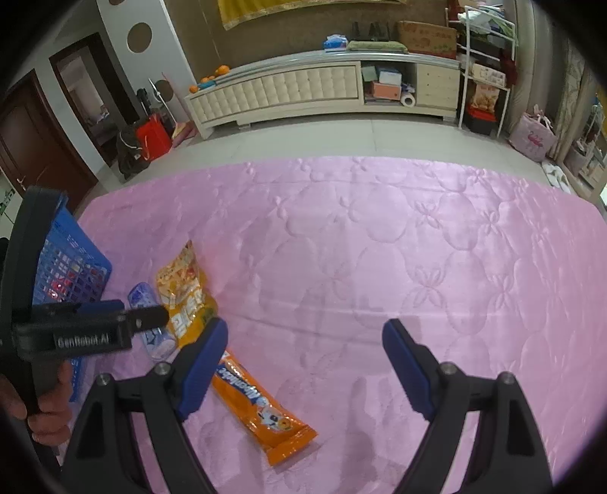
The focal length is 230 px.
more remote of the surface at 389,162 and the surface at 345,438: The surface at 389,162.
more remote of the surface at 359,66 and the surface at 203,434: The surface at 359,66.
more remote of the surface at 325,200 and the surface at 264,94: The surface at 264,94.
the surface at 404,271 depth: 17 cm.
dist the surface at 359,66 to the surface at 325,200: 122 cm.
